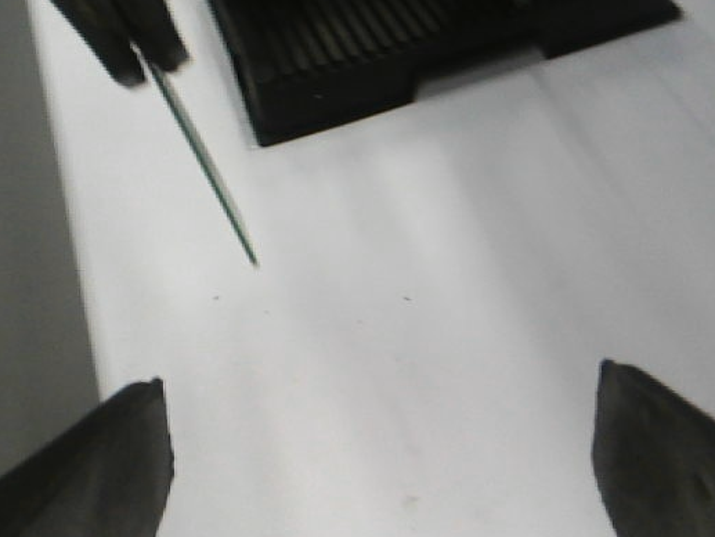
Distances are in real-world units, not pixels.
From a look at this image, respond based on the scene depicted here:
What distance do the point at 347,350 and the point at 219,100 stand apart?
0.176 metres

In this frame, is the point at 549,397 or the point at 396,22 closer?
the point at 549,397

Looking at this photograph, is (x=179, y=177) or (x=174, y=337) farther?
(x=179, y=177)

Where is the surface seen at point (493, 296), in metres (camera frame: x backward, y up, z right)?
(-0.322, -0.013, 0.064)

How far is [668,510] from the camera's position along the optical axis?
9.2 cm

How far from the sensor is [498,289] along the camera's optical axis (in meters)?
0.324

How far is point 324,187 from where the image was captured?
0.359 meters

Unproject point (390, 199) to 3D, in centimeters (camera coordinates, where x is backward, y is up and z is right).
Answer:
(-35.3, 3.6, 1.7)

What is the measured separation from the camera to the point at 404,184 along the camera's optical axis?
0.358 meters

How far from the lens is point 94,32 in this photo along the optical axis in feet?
0.460

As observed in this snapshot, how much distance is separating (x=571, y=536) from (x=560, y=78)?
248 millimetres

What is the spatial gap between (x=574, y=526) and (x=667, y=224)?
156mm

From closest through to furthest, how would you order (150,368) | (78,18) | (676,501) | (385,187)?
(676,501), (78,18), (150,368), (385,187)

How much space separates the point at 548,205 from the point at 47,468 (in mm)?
299

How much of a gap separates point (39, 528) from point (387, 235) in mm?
273

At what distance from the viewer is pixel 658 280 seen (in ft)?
1.059

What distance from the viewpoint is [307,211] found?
352 mm

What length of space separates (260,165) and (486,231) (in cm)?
12.6

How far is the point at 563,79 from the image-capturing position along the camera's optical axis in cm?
38.9

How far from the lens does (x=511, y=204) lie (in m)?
0.349

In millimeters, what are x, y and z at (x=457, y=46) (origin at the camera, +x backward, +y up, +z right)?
(-376, 124, 56)

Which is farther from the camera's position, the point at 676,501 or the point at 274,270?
the point at 274,270

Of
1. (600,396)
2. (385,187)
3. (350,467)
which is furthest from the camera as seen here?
(385,187)
